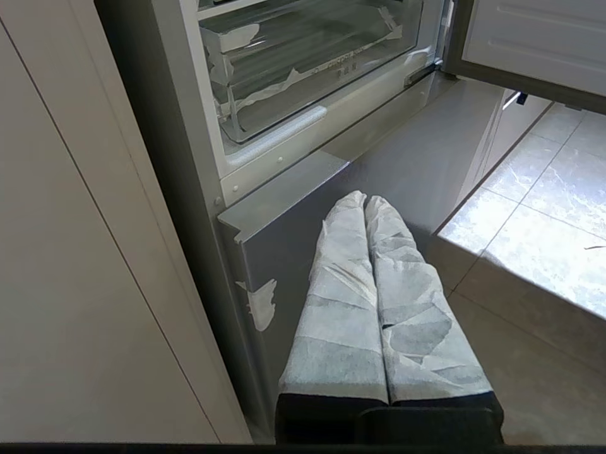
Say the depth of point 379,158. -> 65.3 centimetres
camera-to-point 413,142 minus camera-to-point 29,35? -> 42.4 centimetres
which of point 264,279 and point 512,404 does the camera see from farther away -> Point 512,404
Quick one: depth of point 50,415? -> 49.1 centimetres
